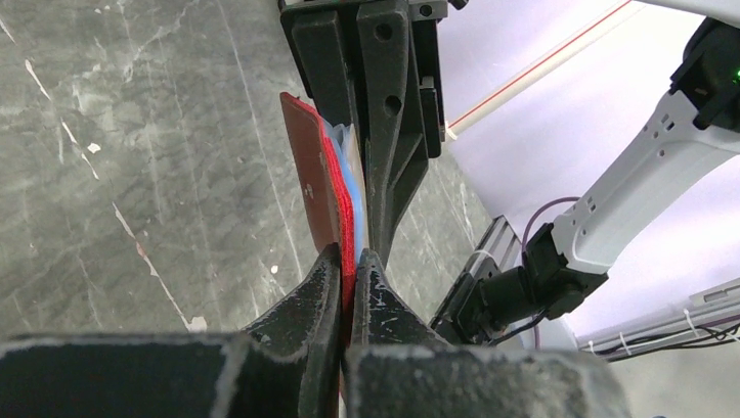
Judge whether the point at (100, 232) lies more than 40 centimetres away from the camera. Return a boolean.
False

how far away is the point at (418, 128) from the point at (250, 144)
18.7 centimetres.

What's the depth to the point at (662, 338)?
73.6 centimetres.

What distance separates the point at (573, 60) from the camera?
69.9 centimetres.

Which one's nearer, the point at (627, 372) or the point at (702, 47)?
The point at (702, 47).

